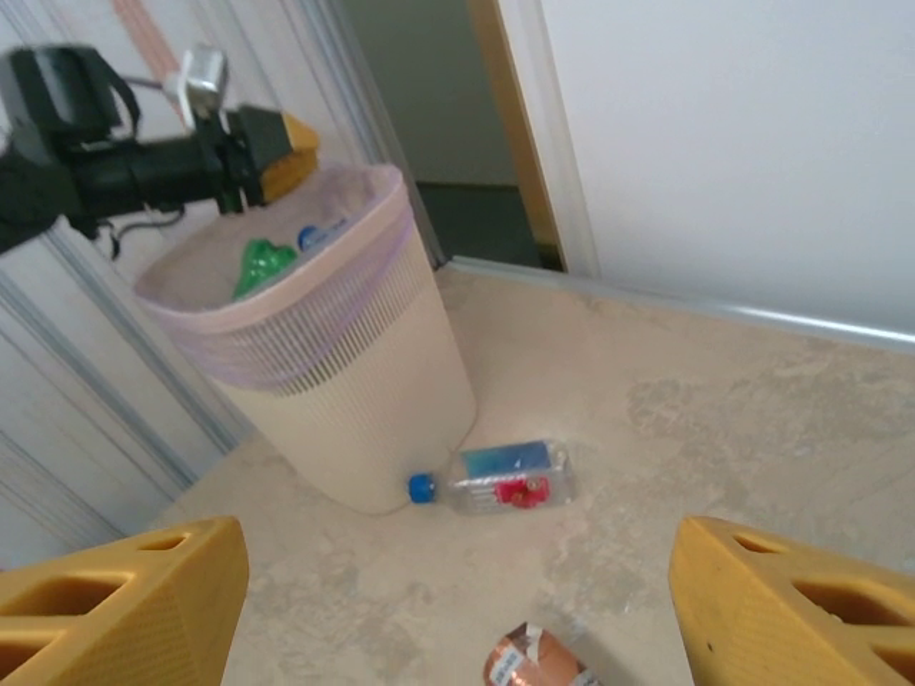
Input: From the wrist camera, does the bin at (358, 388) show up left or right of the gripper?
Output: Left.
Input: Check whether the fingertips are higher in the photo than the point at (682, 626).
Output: Yes.
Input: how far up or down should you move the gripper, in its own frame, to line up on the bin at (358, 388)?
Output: Down by 19.6cm.
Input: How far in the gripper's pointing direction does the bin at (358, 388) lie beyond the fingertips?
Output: 36.6cm.
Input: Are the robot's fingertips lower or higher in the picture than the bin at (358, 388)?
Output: Lower.
